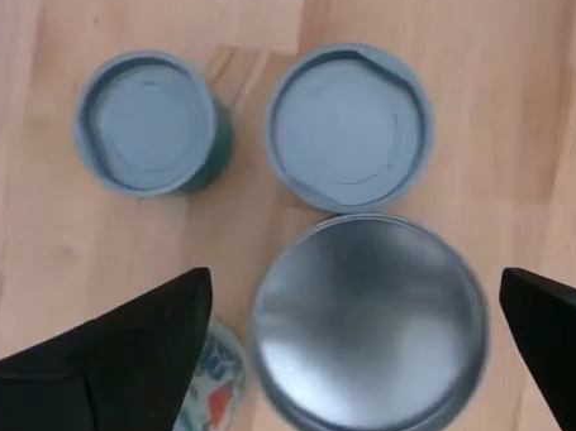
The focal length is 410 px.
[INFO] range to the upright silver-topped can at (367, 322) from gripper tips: 1.2 cm
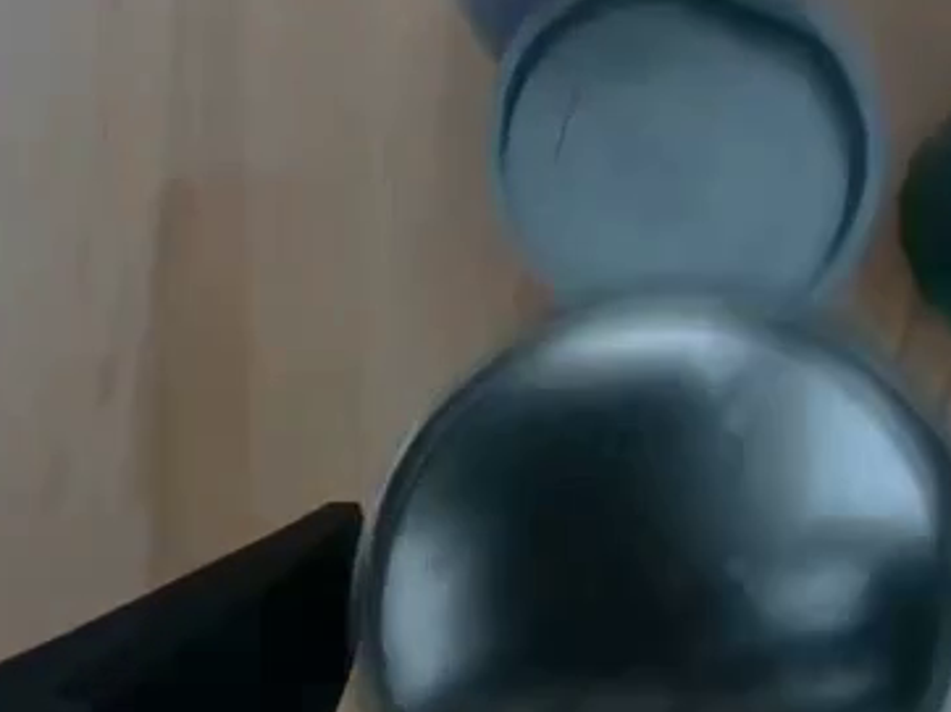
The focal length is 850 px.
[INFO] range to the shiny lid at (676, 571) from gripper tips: 2.5 cm
